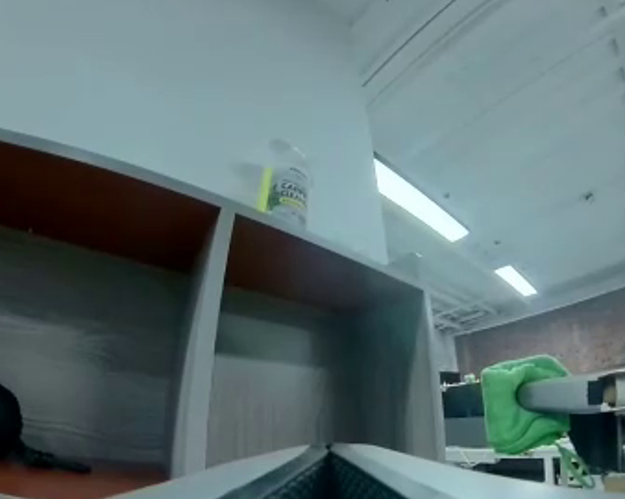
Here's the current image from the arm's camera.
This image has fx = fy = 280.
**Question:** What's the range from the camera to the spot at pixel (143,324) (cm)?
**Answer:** 25.0 cm from the camera.

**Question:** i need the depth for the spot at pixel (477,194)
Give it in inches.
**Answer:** Roughly 92.8 in from the viewpoint.

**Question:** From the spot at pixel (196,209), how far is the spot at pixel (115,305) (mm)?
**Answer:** 137 mm or so.

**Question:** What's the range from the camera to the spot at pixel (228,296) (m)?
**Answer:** 0.323 m.

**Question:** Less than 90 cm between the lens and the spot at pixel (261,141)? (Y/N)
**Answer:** Y.

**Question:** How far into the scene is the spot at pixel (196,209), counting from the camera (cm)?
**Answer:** It's roughly 21.5 cm from the lens.

